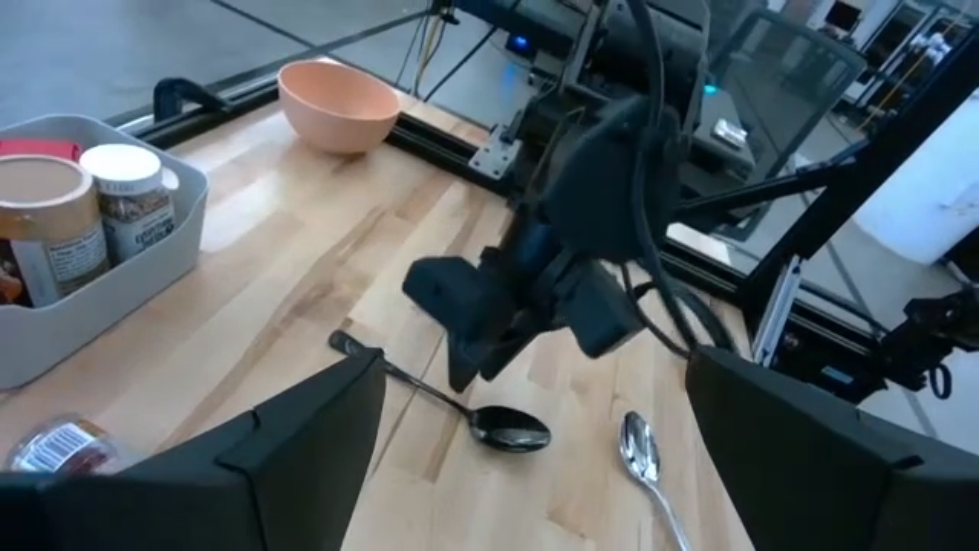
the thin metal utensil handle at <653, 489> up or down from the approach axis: down
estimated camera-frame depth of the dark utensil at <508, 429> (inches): 16
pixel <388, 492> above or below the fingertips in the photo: below
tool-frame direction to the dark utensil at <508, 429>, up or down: down
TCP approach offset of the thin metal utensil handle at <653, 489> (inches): 9
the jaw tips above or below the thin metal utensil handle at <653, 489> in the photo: above
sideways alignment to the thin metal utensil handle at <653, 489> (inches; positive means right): 5
